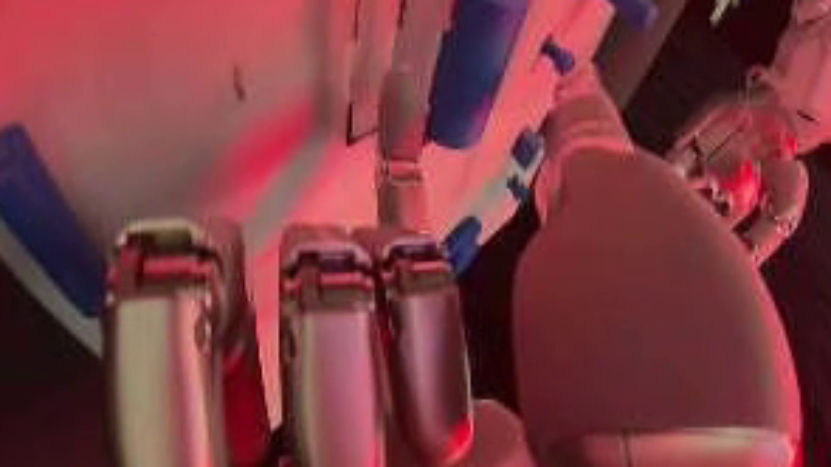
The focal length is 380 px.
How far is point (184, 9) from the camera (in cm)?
7.3
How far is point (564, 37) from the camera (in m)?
0.250
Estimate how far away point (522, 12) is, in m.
0.129
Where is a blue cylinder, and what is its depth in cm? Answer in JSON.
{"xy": [477, 57], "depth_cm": 13.4}
